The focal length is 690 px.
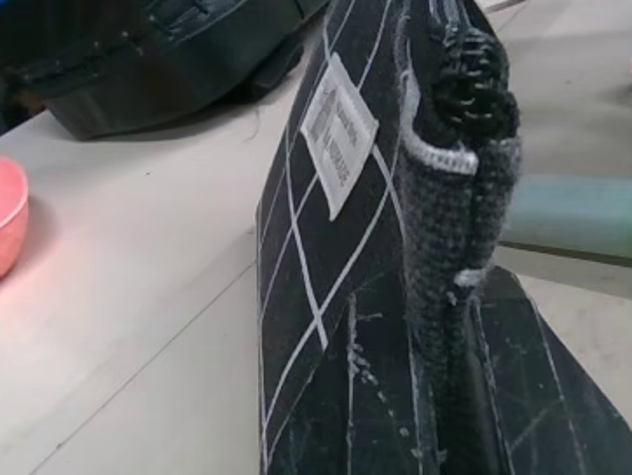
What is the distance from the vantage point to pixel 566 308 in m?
0.191

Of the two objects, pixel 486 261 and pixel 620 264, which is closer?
pixel 486 261

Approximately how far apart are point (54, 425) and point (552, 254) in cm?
17.5

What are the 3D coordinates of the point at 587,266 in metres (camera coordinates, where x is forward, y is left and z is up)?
(0.202, -0.081, -0.009)

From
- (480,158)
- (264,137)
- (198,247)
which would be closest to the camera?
(480,158)

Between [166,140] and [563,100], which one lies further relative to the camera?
[166,140]

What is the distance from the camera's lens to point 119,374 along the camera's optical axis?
251mm

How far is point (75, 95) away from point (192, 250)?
0.678 ft

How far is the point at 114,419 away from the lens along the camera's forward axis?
229 millimetres

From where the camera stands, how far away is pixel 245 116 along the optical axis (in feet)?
1.429

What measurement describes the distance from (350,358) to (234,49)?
0.360m

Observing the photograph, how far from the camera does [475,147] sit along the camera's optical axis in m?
0.062

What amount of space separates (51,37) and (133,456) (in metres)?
0.306

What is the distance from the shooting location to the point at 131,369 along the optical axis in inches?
9.86

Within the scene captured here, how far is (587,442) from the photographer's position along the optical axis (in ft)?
0.194

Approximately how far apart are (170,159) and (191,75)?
0.053 m

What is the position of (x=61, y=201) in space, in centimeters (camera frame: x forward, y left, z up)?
(43.3, 15.3, 2.2)

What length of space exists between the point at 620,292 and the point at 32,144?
510mm

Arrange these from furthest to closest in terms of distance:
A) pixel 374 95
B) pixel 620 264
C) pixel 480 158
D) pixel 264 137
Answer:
pixel 264 137 > pixel 620 264 > pixel 374 95 > pixel 480 158

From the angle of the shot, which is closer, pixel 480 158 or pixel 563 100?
pixel 480 158

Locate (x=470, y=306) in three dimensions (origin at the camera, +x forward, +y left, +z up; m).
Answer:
(0.069, -0.016, -0.007)

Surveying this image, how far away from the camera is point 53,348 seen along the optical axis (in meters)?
0.285

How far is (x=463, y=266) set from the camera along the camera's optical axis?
0.065 metres
